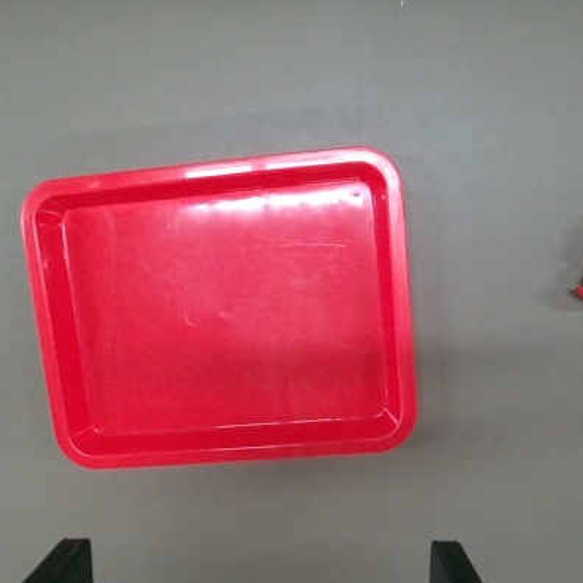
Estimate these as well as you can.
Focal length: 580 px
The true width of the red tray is 33.0 cm.
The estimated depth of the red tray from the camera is 52.3 cm.
